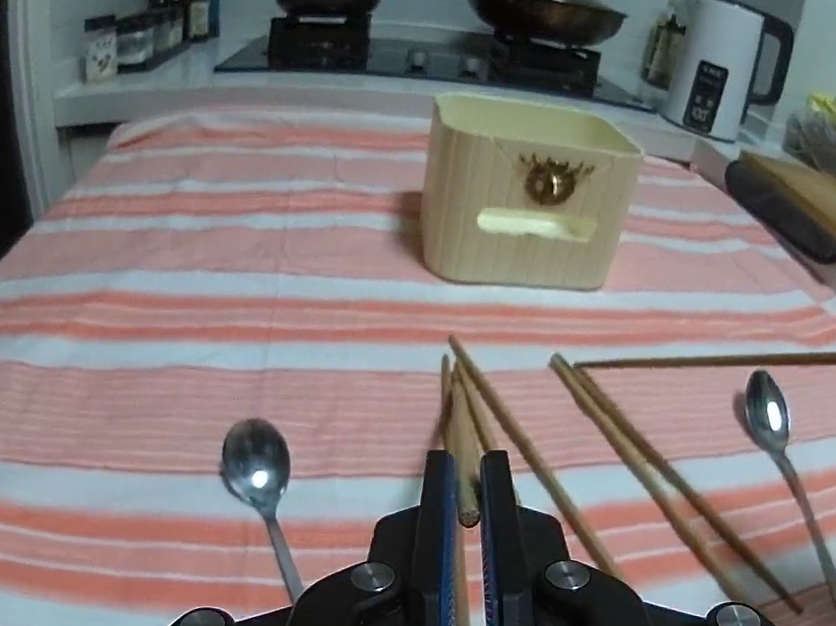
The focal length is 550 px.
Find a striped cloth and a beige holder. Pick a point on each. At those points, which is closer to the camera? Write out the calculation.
Striped cloth: at (37, 507), depth ≈ 21.3 cm
Beige holder: at (528, 189), depth ≈ 39.8 cm
Compare the depths: 21.3 < 39.8
Closer: striped cloth
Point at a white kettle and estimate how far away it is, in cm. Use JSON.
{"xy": [712, 88], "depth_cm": 76.5}
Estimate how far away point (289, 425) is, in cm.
29.6
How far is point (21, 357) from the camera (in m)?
0.289
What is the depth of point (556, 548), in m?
0.082
